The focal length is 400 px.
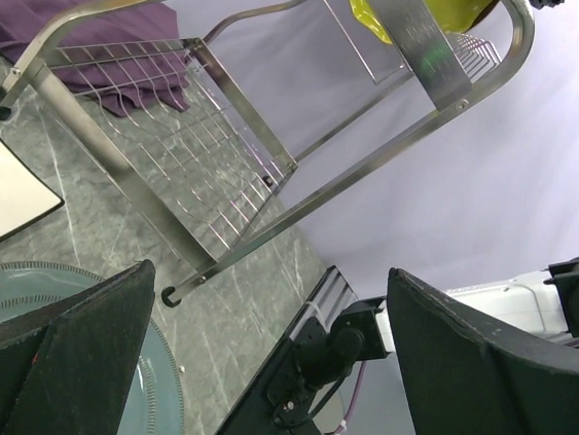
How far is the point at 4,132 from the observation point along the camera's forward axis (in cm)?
39.4

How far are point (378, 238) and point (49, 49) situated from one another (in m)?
0.61

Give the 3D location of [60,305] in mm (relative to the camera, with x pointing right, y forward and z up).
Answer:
(-59, 101, -23)

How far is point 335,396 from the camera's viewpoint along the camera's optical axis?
0.60 meters

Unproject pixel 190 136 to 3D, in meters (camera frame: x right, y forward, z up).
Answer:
(-0.160, 0.656, 0.132)

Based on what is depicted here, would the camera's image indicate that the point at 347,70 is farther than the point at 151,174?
Yes

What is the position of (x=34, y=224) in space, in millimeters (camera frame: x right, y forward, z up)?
(-238, 370, -7)

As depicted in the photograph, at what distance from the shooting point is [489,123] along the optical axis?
0.67 metres

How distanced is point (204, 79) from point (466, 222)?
0.54m

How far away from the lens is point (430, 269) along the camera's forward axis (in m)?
0.77

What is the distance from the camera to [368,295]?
0.83m

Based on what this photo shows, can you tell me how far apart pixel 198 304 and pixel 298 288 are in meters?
0.24

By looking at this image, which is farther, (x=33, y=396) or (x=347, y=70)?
(x=347, y=70)

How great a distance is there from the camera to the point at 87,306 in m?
0.10

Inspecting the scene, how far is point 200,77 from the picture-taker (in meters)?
0.73

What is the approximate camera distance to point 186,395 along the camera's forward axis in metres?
0.41

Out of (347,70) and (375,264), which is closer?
(347,70)

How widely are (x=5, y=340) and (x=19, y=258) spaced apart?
0.32m

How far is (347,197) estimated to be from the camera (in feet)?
2.55

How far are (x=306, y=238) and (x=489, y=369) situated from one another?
2.392 ft

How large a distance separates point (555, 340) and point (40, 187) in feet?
1.72

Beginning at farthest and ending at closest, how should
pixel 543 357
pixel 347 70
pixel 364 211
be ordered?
1. pixel 364 211
2. pixel 347 70
3. pixel 543 357

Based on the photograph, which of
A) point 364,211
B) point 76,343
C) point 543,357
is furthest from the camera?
point 364,211
